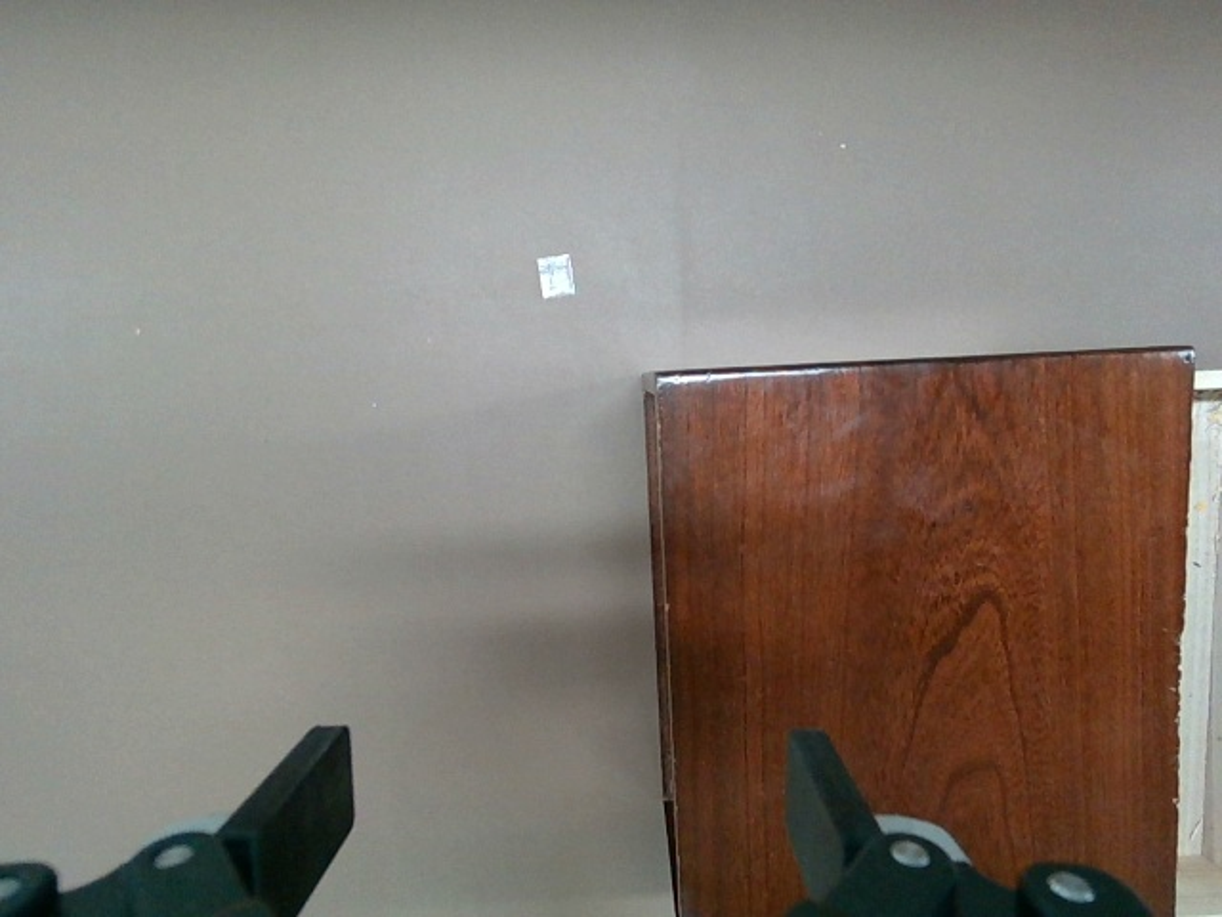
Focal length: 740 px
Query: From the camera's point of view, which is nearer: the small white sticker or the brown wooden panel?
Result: The brown wooden panel.
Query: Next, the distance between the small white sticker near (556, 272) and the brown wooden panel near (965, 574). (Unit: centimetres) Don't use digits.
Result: Thirty-four centimetres.
